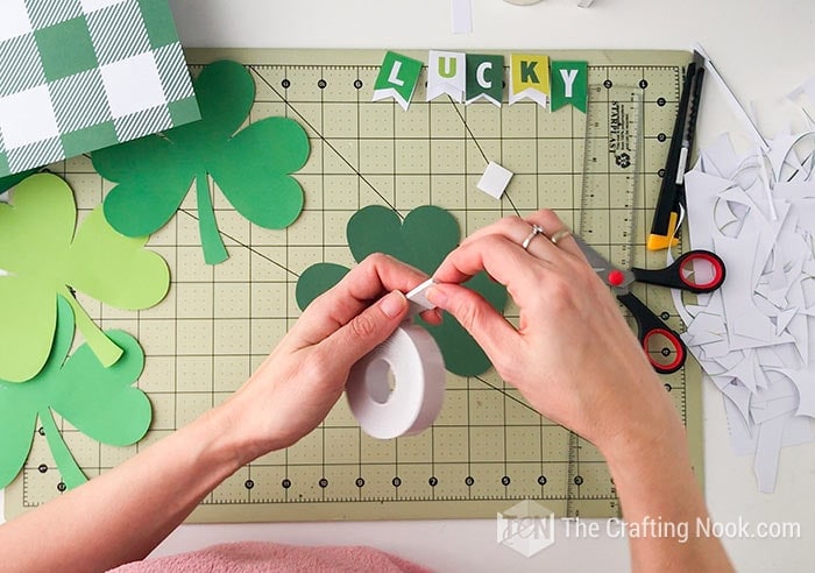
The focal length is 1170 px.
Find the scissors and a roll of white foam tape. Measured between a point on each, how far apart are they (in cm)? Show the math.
Scissors: pixel (643, 312), depth ≈ 79.6 cm
Roll of white foam tape: pixel (406, 388), depth ≈ 68.1 cm
Offset in the image plane ≈ 16.6 cm
Depth offset = 79.6 - 68.1 = 11.5 cm
Straight-line distance = sqrt(offset in the image plane^2 + depth offset^2) = sqrt(16.6^2 + 11.5^2) = 20.2 cm
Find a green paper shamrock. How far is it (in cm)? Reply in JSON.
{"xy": [203, 156], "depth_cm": 80.2}
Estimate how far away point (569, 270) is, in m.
0.62
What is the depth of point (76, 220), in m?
0.80
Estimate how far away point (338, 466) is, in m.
0.80
